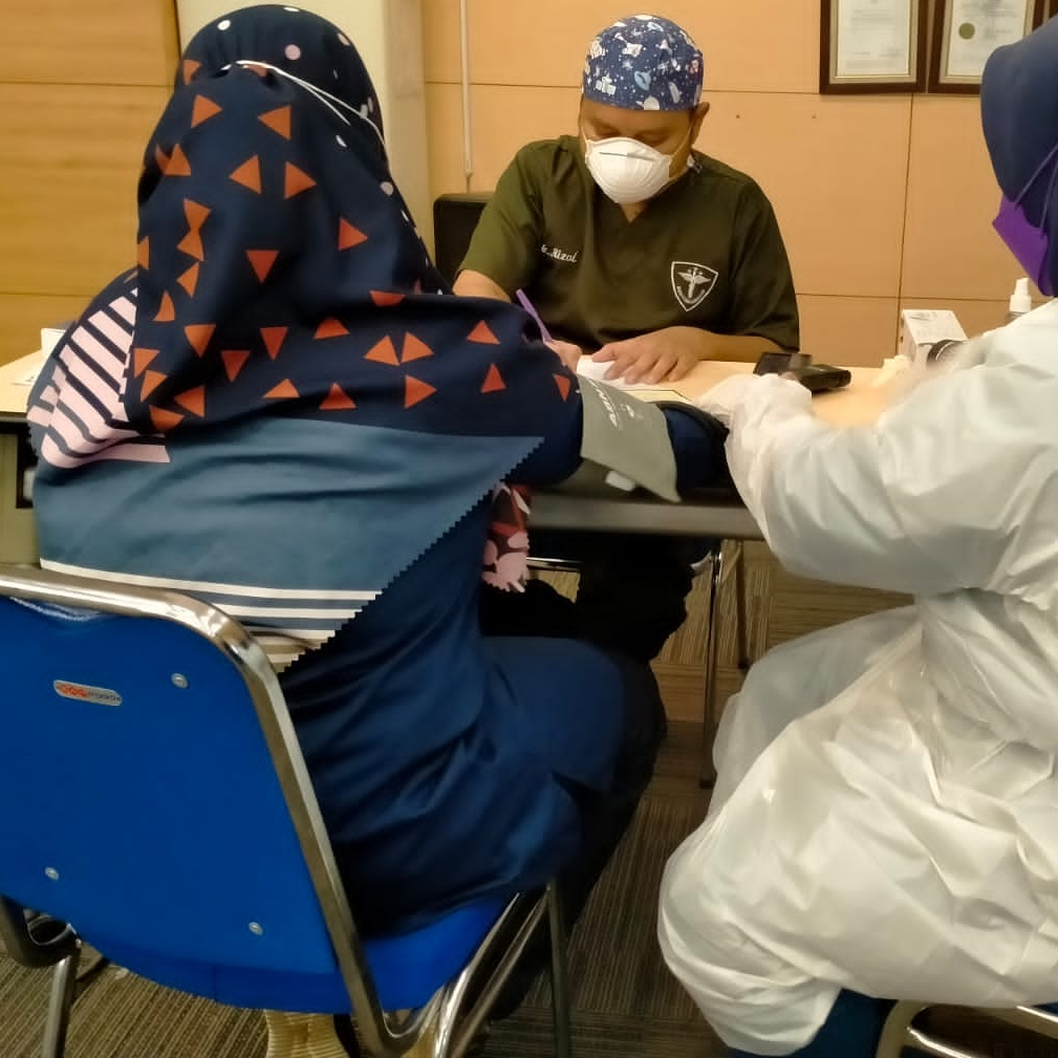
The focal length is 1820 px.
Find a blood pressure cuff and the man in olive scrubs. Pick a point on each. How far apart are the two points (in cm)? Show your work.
Blood pressure cuff: at (624, 443), depth: about 170.0 cm
Man in olive scrubs: at (638, 282), depth: about 259.2 cm
Difference across the image: about 22.2 cm
Depth difference = 259.2 - 170.0 = 89.2 cm
Total distance = sqrt(difference across the image^2 + depth difference^2) = sqrt(22.2^2 + 89.2^2) = 91.9 cm
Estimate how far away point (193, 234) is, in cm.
143.1
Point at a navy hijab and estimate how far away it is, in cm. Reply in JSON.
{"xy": [282, 349], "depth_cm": 145.5}
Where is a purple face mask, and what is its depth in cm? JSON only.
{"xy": [1026, 228], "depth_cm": 164.2}
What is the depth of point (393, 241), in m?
1.486
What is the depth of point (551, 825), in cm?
157.3
